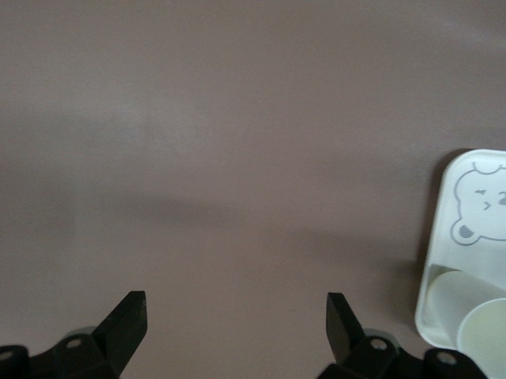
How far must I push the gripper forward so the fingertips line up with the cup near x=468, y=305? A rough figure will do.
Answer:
Roughly 0.10 meters.
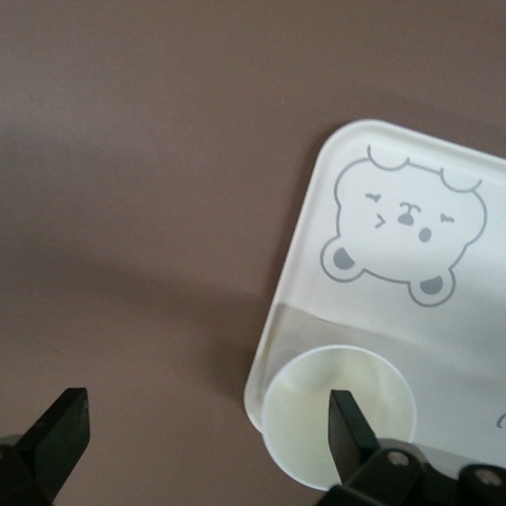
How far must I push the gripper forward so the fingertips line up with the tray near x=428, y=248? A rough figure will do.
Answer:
Roughly 0.11 meters.
